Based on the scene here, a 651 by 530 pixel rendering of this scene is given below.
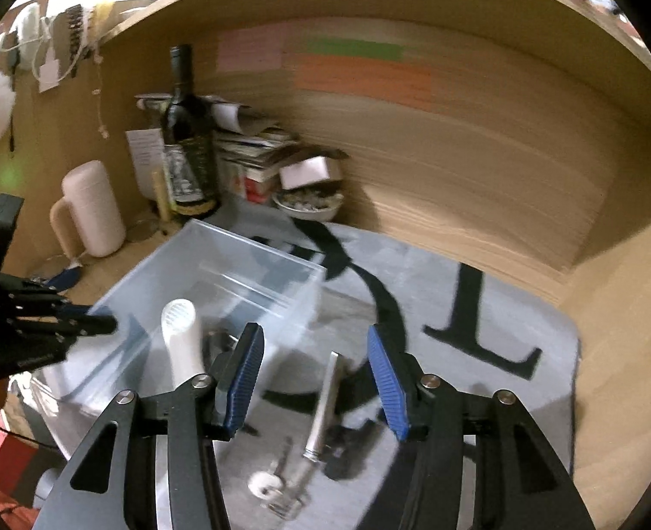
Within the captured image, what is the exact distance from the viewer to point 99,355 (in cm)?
20.4

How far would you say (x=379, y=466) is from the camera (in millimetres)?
173

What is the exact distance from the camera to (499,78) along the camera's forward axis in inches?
8.97

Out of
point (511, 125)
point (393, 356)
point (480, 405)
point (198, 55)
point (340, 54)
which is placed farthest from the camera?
point (198, 55)

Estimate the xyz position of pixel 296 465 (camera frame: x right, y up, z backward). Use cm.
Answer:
(-2.2, -16.2, -17.0)

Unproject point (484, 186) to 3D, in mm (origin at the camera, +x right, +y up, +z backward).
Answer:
(238, 117, -334)

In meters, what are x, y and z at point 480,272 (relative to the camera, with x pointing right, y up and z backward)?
(0.232, -0.011, -0.350)

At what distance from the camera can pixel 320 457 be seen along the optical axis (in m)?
0.17

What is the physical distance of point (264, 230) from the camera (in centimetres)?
38.9

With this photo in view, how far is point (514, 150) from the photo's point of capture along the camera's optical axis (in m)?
0.28

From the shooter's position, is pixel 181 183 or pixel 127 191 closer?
pixel 181 183

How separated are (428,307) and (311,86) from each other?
368 millimetres

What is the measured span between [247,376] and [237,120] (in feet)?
1.12

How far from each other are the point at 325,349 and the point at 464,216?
0.975ft

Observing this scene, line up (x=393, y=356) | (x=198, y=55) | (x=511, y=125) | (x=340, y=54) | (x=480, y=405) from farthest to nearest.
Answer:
(x=198, y=55) → (x=340, y=54) → (x=511, y=125) → (x=393, y=356) → (x=480, y=405)

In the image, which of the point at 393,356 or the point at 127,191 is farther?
the point at 127,191

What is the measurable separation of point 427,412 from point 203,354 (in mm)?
207

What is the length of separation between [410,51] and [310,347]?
0.40 metres

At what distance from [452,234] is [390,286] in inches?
6.51

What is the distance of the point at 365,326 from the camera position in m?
0.28

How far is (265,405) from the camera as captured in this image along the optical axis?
208mm

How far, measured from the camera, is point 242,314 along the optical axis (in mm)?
278

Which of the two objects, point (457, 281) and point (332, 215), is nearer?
point (457, 281)
